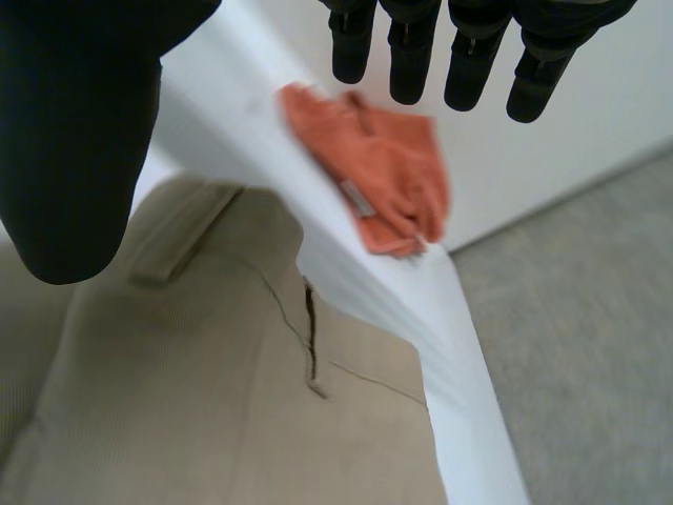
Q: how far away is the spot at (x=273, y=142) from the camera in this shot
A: 42.3 centimeters
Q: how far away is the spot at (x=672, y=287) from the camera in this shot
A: 60.6 centimeters
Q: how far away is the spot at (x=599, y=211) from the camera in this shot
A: 75.2 centimeters
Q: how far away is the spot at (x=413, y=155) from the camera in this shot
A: 53.9 centimeters
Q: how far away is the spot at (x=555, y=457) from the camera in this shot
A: 57.4 centimeters
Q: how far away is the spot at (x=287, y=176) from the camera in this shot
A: 41.3 centimeters
